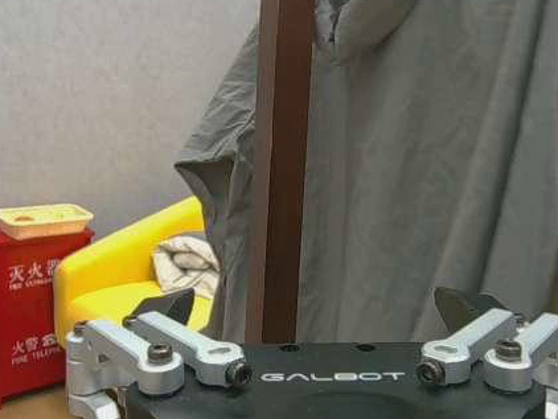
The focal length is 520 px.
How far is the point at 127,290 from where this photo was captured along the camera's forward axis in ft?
6.006

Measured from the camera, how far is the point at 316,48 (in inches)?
18.46

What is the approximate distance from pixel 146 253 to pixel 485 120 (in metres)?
1.700

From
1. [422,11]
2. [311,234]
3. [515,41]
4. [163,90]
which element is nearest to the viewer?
[515,41]

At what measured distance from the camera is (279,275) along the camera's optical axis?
1.550 feet

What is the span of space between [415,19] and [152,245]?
164.5 cm

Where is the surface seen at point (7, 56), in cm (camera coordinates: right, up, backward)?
(-94.2, 53.3, -178.8)

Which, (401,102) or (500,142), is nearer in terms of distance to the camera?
(500,142)

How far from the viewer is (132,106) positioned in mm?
2135

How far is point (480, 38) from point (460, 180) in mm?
101

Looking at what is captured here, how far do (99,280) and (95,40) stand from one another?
917mm

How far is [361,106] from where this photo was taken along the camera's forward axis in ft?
1.526

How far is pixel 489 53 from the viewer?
1.143ft

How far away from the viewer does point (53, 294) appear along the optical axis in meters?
1.816

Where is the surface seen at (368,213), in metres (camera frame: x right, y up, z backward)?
(0.075, -0.003, -0.440)

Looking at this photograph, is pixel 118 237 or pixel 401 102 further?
pixel 118 237

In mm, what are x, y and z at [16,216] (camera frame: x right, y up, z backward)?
(-890, -21, -1785)

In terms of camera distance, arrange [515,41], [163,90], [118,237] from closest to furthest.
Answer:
[515,41], [118,237], [163,90]

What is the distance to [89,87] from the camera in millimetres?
2000

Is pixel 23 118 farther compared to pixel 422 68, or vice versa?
pixel 23 118

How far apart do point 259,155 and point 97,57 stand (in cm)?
176.7

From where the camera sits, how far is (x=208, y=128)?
0.657m

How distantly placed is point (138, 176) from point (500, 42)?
78.96 inches
